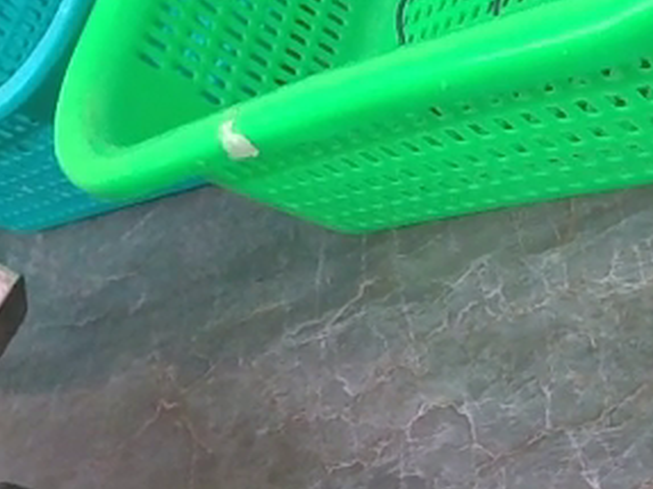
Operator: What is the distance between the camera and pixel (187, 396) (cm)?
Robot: roughly 34.6 centimeters
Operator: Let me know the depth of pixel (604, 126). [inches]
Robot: roughly 7.8 inches
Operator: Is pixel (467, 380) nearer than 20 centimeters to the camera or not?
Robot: no
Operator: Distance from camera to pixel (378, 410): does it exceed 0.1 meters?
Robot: yes
